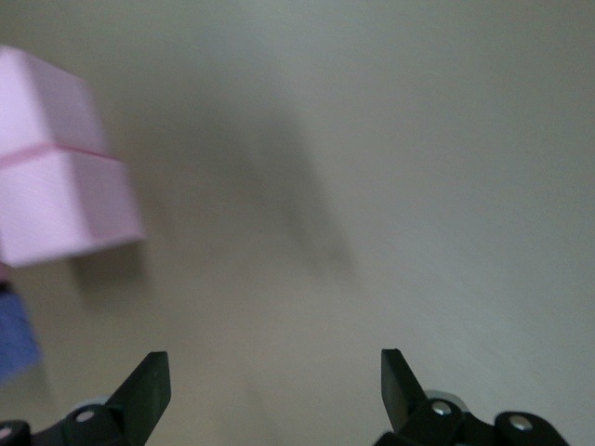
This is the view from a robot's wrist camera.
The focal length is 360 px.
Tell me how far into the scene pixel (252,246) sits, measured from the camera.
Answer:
0.266 m
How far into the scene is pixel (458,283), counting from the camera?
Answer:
0.253 m
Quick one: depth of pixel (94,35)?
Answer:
0.269 m
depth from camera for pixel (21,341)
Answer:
0.277 m
